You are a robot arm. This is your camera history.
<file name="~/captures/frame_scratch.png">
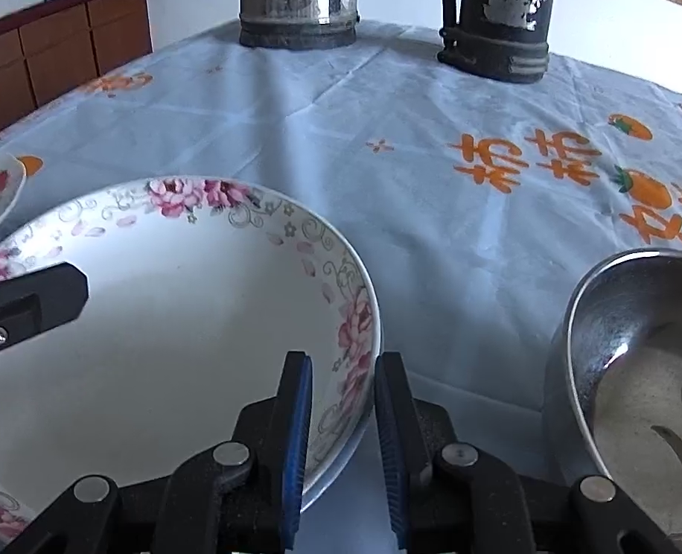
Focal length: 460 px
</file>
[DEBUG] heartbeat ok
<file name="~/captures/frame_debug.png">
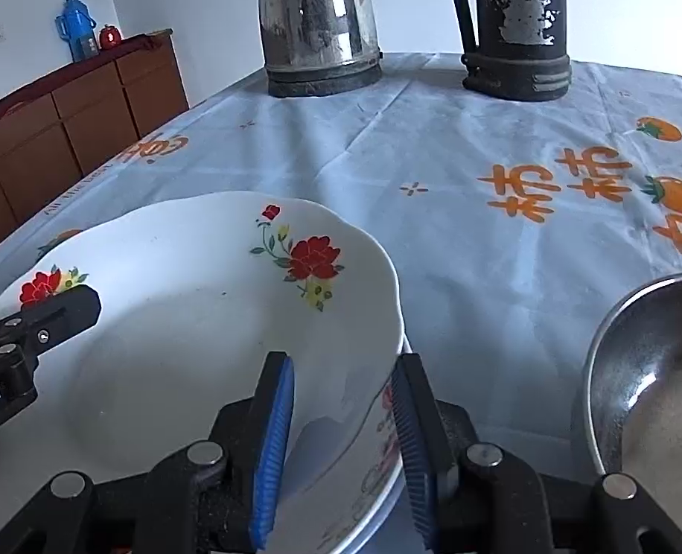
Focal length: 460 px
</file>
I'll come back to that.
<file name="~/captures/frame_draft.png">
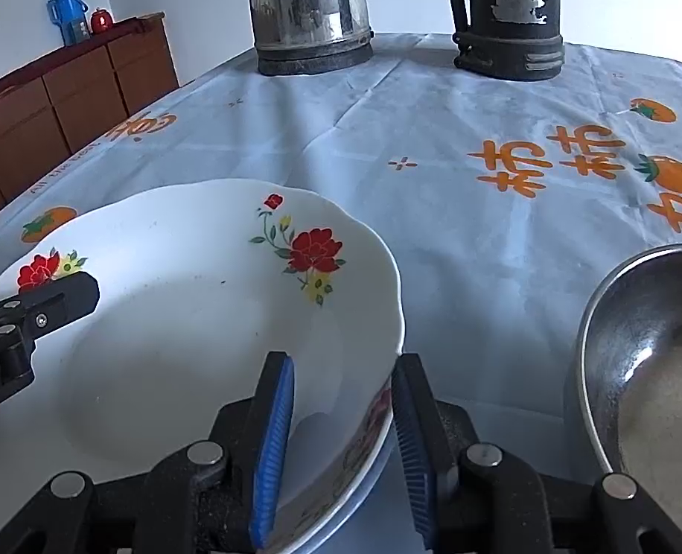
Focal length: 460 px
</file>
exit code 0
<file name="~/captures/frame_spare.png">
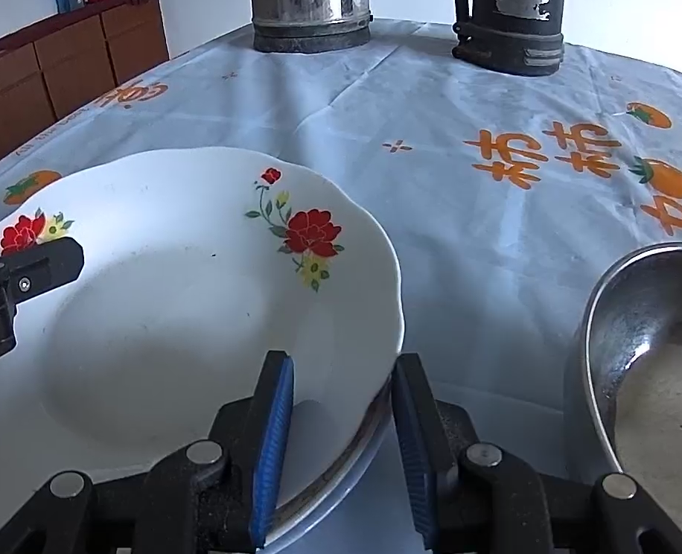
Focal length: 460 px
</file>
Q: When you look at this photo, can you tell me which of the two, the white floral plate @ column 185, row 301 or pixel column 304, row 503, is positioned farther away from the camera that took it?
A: The white floral plate @ column 185, row 301.
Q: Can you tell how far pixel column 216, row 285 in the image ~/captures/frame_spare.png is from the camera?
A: Approx. 18.6 centimeters.
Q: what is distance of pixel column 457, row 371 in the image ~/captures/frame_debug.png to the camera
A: Approx. 19.9 centimeters.
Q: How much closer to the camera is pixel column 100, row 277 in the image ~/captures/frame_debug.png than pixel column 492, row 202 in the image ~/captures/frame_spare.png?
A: 6.6 centimeters.
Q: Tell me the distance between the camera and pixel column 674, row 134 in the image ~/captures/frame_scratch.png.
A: Approx. 39.2 centimeters.
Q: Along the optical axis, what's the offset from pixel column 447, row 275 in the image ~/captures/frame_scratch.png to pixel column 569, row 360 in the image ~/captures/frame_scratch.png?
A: Approx. -11.2 centimeters.
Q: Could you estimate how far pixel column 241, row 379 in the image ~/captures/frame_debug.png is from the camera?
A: Approx. 16.4 centimeters.
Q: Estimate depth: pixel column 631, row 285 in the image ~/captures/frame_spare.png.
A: Approx. 13.1 centimeters.
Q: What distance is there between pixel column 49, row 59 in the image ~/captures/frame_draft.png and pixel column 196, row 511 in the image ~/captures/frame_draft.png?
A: Approx. 236.8 centimeters.
